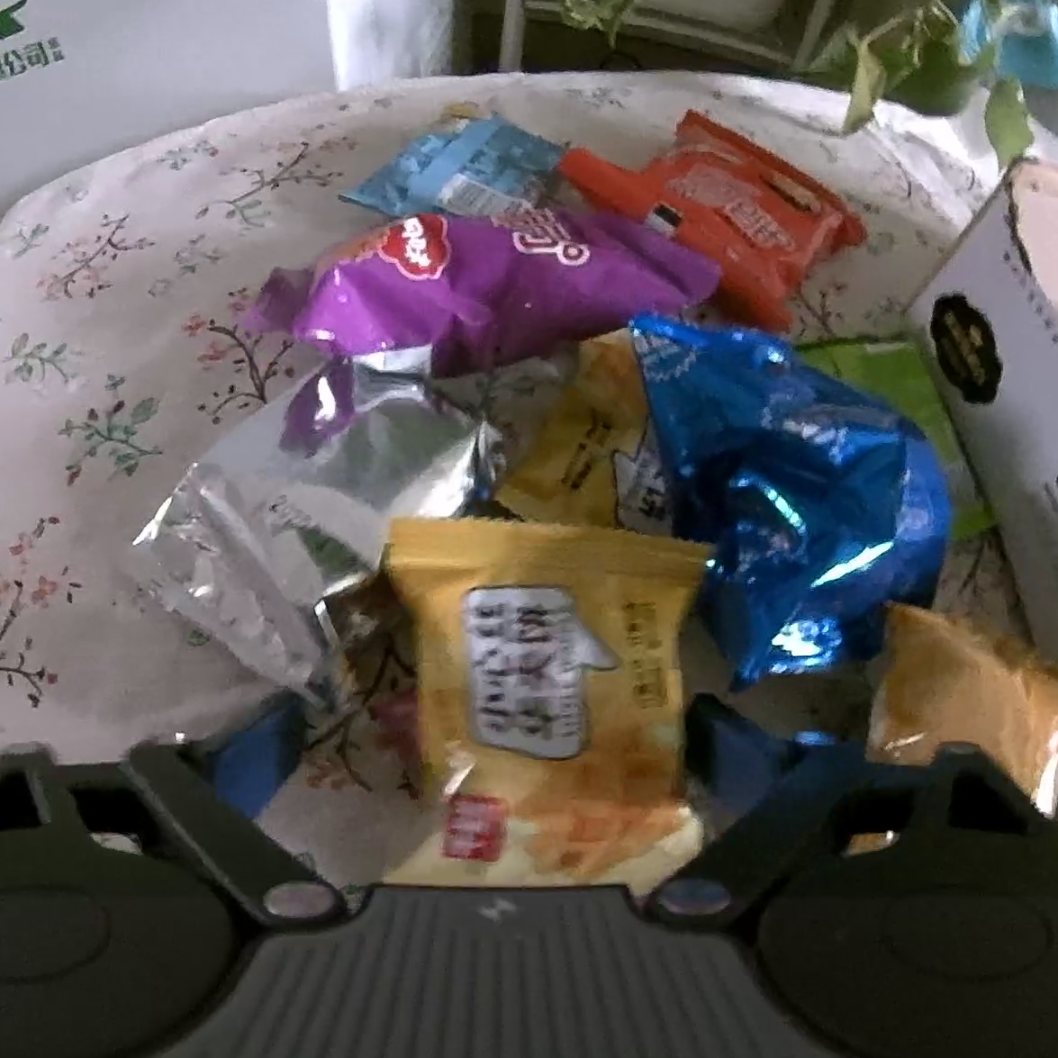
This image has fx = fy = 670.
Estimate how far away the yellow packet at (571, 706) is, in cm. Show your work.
Physical size ≈ 5.2 cm
Edges: (419, 702), (682, 709)
Apparent size = √((682 - 419)² + (709 - 702)²) = 263 px
Distance from the camera = focal length × physical size / apparent size = 670 × 5.2 / 263 = 13.2 cm
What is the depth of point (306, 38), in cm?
23.1
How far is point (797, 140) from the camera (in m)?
0.278
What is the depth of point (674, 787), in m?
0.120
